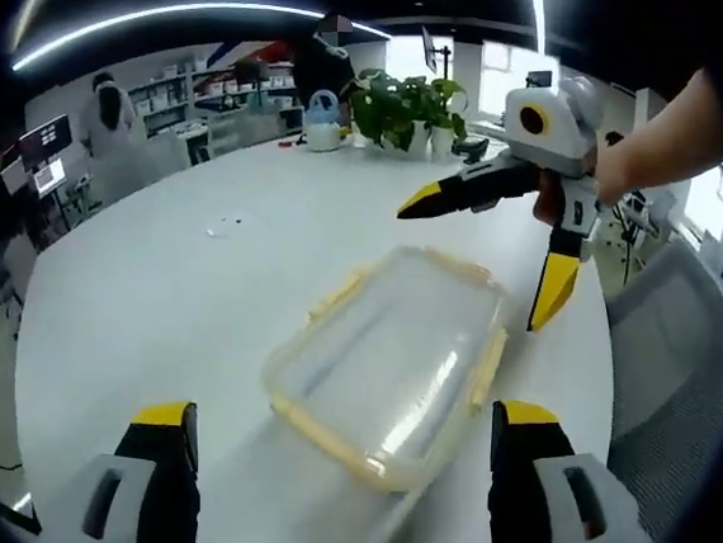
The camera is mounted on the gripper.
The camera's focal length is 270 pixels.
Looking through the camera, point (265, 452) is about 15 centimetres away.
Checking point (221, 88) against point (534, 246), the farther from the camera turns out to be point (221, 88).
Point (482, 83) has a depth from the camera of 410 centimetres.
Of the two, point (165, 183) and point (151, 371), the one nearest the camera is point (151, 371).
